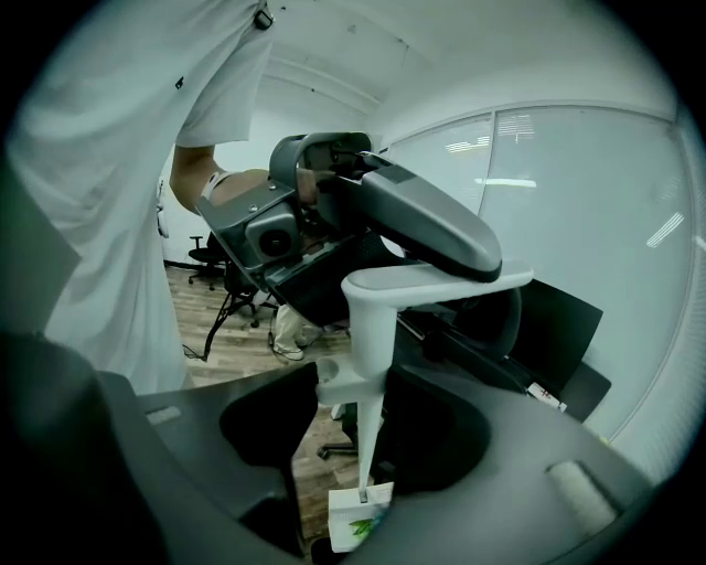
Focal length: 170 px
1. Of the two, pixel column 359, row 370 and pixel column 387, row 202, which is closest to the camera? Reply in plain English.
The closer one is pixel column 359, row 370.
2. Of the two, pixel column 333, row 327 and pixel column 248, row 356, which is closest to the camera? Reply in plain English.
The closer one is pixel column 333, row 327.
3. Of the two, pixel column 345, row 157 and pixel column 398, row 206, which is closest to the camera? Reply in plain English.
The closer one is pixel column 398, row 206.
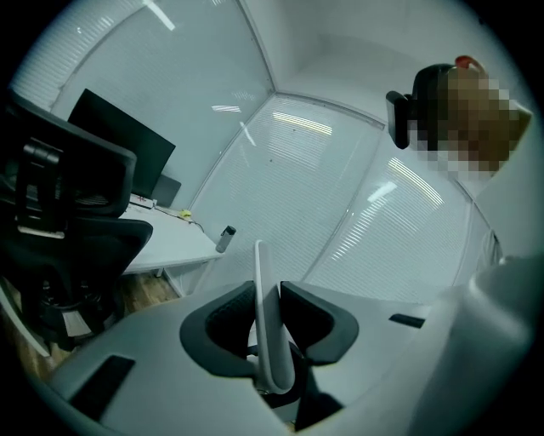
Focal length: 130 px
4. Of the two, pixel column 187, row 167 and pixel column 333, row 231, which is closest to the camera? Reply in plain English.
The closer one is pixel column 333, row 231.
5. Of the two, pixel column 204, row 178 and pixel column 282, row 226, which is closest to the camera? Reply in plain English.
The closer one is pixel column 282, row 226.
